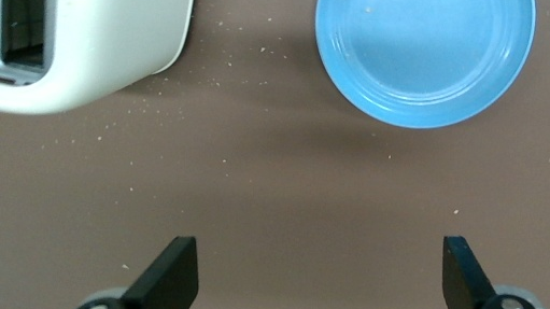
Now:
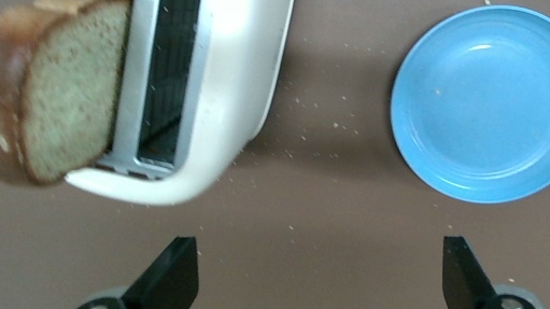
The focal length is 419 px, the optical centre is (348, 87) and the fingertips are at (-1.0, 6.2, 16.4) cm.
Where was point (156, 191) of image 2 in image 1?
[24, 97]
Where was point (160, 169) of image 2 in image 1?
[30, 74]
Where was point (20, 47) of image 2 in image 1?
out of view
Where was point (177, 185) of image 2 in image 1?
[46, 90]
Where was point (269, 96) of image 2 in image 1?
[186, 16]
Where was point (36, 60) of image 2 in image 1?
out of view
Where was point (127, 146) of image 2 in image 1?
out of view
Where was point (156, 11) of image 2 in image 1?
out of view
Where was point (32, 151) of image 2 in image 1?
out of view
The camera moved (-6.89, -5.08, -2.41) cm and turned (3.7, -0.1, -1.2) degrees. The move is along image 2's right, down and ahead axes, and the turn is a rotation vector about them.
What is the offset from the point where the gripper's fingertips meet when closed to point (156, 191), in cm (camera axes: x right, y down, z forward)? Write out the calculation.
Match in image 1: (24, 97)
Lens distortion: small
Corrected for the turn = (24, 97) rotated by (-3.7, 0.1, 1.2) degrees = (24, 117)
Disparity in x = 24 - 156 = -132 px
Pixels from centre = 24 - 348 = -324 px
Depth = (focal length · move right - pixels from centre · move ahead) / disparity = (419 · (-6.89) - (-324) · (-2.41)) / (-132) = (-2886.91 - 780.84) / (-132) = -3667.75 / (-132) = 27.8 cm
Right of the camera ≈ -12.9 cm
Down from the camera ≈ 6.9 cm
From the fingertips = (right, down, depth) - fingertips = (-12.9, 6.9, 27.8) - (-1.0, 6.2, 16.4) = (-11.9, 0.7, 11.4) cm
Is that point where the fingertips would close? no
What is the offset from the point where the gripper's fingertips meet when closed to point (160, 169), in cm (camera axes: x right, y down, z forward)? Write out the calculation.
Match in image 1: (30, 74)
Lens distortion: small
Corrected for the turn = (30, 74) rotated by (-3.7, 0.1, 1.2) degrees = (31, 94)
Disparity in x = 31 - 160 = -129 px
Pixels from centre = 31 - 348 = -317 px
Depth = (focal length · move right - pixels from centre · move ahead) / disparity = (419 · (-6.89) - (-317) · (-2.41)) / (-129) = (-2886.91 - 763.97) / (-129) = -3650.88 / (-129) = 28.3 cm
Right of the camera = (x - centre x) · depth / focal length = (160 - 348) · 28.3 / 419 = -12.7 cm
Down from the camera = (y - centre y) · depth / focal length = (169 - 87) · 28.3 / 419 = 5.5 cm
From the fingertips = (right, down, depth) - fingertips = (-12.7, 5.5, 28.3) - (-1.0, 6.2, 16.4) = (-11.7, -0.7, 11.9) cm
Is that point where the fingertips would close? no
